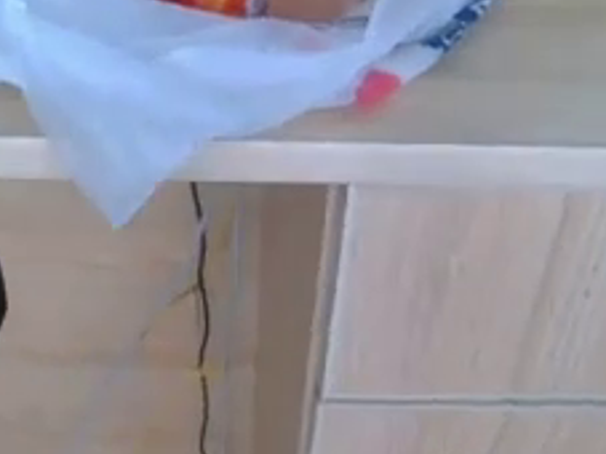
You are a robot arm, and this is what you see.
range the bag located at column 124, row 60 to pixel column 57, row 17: 0.031 m.
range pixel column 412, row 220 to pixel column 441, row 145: 0.036 m.
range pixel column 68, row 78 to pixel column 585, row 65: 0.231 m.
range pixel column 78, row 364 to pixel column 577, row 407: 0.719 m.
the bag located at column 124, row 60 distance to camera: 0.287 m.
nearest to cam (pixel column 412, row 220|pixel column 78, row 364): Pixel column 412, row 220.
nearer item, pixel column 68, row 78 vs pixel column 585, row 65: Pixel column 68, row 78.
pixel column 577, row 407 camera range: 0.437 m.
